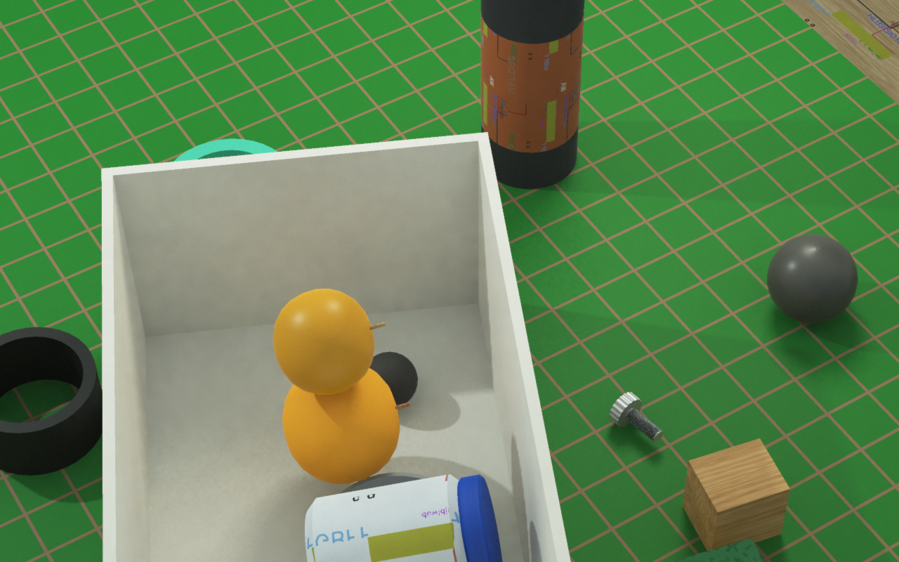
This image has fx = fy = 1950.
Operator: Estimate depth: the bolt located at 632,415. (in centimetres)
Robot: 135 centimeters.
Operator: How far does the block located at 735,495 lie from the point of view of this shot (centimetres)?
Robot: 126 centimeters.
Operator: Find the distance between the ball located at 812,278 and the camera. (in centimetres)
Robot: 138 centimeters.
